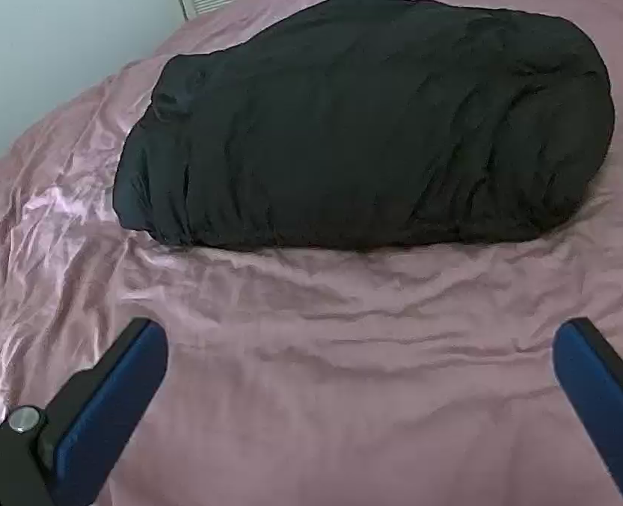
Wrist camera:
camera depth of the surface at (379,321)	37 cm
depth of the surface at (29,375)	38 cm
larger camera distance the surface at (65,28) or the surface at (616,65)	the surface at (65,28)
